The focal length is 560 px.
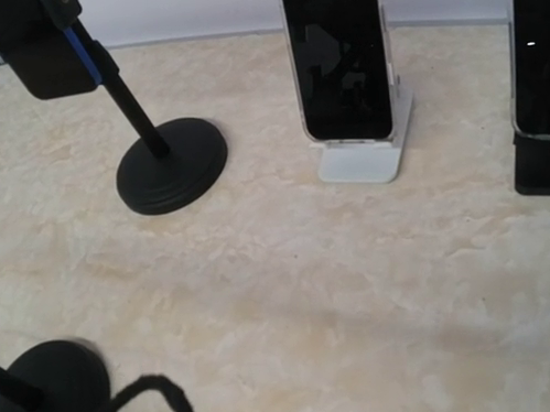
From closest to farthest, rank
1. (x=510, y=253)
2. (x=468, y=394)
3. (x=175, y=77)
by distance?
(x=468, y=394) < (x=510, y=253) < (x=175, y=77)

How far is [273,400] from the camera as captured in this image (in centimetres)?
35.5

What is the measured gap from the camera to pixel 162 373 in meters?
0.396

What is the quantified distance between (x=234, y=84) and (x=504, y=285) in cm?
36.0

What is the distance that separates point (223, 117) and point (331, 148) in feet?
0.459

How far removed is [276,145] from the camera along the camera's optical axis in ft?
1.665

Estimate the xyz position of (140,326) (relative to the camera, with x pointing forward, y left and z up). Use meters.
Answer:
(0.431, 0.106, -0.094)

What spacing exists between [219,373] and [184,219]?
155mm

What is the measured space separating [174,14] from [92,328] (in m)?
0.434

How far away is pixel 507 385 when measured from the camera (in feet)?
1.013

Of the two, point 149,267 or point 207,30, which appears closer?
point 149,267

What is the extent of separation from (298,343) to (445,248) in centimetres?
12.2

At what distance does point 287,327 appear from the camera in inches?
15.19

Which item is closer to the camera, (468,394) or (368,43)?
(468,394)

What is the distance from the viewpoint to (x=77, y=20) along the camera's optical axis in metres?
0.378

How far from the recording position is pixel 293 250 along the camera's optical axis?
1.400ft

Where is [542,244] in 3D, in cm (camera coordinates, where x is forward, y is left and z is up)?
(35.8, -18.2, -2.5)

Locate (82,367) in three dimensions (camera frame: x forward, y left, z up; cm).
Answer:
(40.4, 14.6, -12.1)

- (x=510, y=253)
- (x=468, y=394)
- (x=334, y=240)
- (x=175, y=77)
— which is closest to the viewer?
(x=468, y=394)

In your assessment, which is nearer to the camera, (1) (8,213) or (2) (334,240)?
(2) (334,240)

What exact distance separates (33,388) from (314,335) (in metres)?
0.212

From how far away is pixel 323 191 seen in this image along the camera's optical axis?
455mm

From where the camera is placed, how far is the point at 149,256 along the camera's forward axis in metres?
0.475
